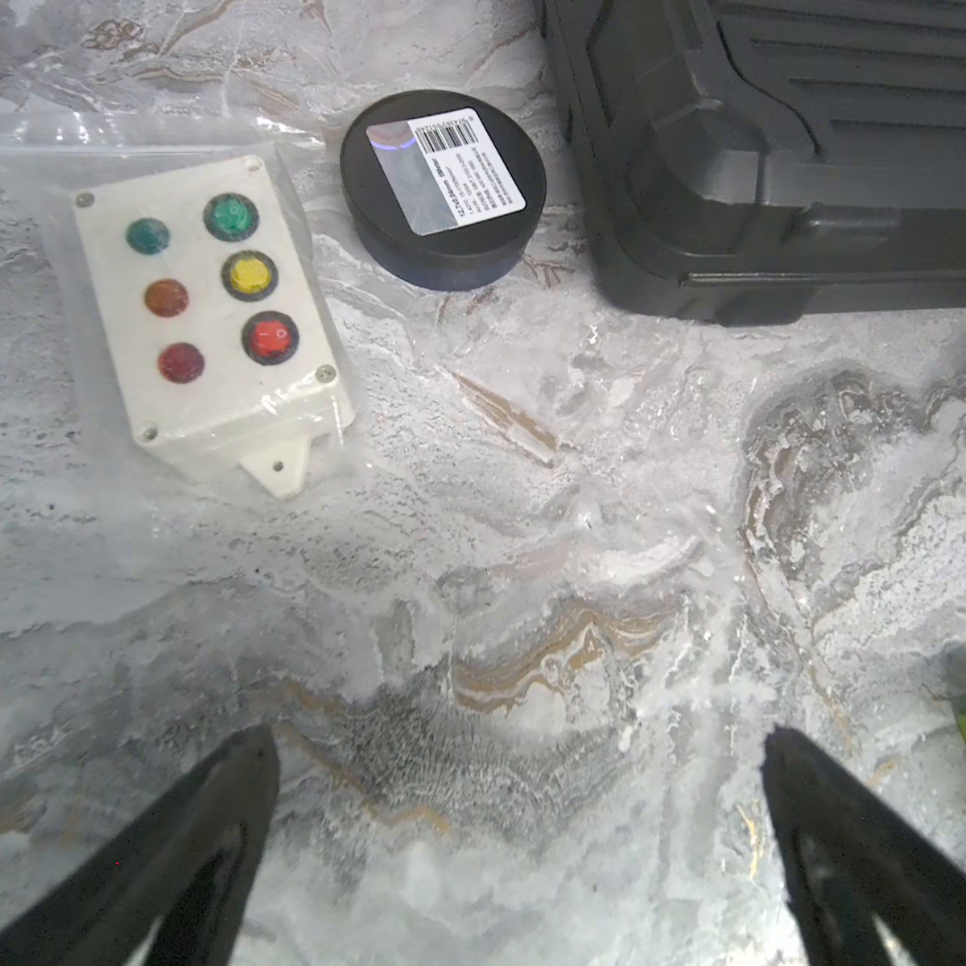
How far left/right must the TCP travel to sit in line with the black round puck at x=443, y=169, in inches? 1.2 inches left
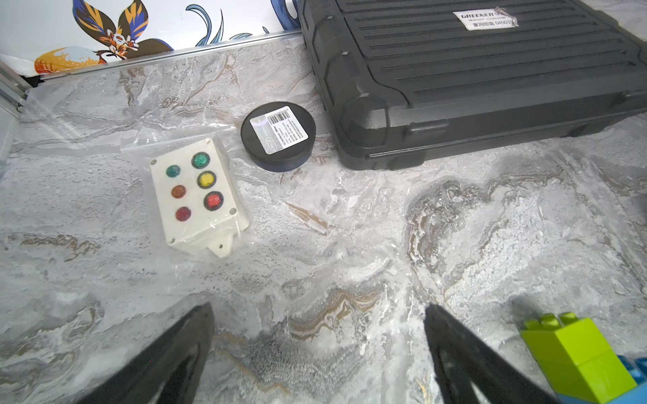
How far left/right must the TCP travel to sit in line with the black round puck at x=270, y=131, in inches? 2.1 inches left
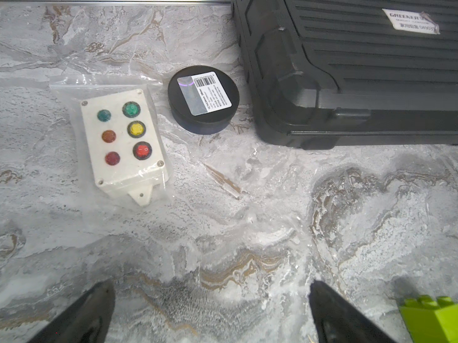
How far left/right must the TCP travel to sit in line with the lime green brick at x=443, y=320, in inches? 7.1 inches right
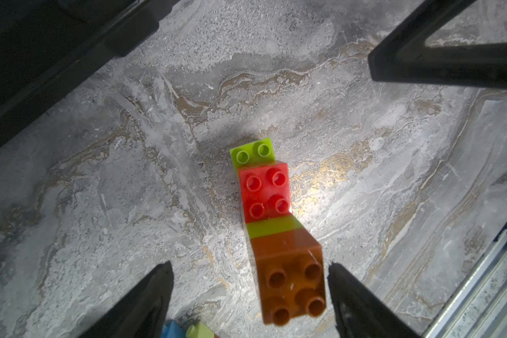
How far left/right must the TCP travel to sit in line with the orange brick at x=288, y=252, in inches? 0.7 inches right
